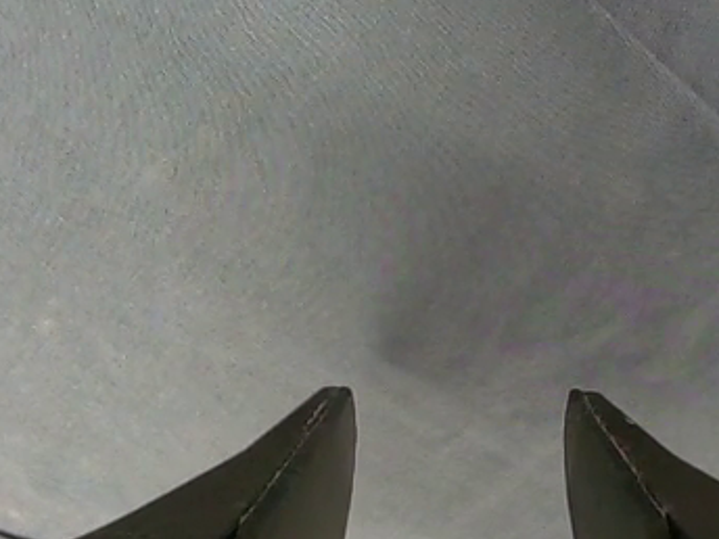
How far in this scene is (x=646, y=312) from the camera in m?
0.159

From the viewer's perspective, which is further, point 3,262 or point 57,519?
point 57,519

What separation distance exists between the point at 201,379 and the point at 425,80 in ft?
0.249

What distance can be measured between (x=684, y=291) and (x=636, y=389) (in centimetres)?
2.6

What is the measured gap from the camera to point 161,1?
132 millimetres

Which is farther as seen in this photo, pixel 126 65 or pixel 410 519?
pixel 410 519

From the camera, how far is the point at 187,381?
17.0 centimetres

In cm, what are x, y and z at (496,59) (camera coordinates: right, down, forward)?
(2.3, -3.4, 13.4)

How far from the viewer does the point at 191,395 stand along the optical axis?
0.172m

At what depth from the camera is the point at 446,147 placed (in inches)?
5.62

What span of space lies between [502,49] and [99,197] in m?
0.074

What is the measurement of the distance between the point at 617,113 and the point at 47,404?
0.412ft

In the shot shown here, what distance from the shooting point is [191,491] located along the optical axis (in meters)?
0.096

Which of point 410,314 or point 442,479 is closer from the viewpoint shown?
point 410,314

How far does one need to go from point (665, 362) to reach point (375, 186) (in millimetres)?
72

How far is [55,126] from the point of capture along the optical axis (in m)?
0.143

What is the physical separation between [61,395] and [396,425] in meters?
0.068

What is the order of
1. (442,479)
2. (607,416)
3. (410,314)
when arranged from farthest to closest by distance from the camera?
(442,479), (410,314), (607,416)

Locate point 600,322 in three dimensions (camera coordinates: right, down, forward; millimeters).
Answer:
(48, 11, 161)

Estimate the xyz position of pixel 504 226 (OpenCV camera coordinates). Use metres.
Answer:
(0.027, -0.008, 0.150)

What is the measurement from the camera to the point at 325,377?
169 mm

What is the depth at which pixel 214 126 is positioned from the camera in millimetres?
142

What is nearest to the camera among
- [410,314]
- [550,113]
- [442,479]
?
[550,113]
